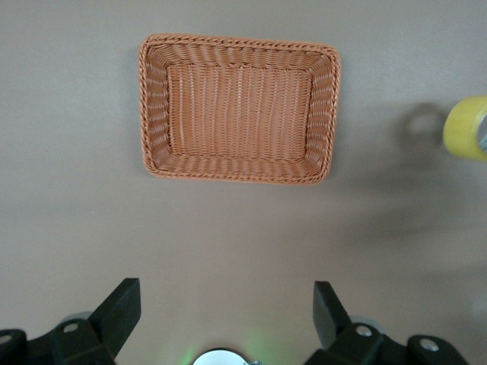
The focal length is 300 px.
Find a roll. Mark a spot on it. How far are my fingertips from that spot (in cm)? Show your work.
Where the fingertips would meet: at (227, 297), depth ≈ 16.4 cm
Roll: at (466, 125), depth ≈ 44.8 cm
Ahead = object depth − fingertip depth = 44.8 − 16.4 = 28.4 cm
Right of the fingertips ≈ 34.8 cm
Down from the fingertips ≈ -15.4 cm
Distance = √(ahead² + right² + down²) = √(28.4² + 34.8² + (-15.4)²) = 47.5 cm
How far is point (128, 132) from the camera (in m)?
0.587
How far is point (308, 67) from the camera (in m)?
0.547
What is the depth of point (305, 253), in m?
0.660
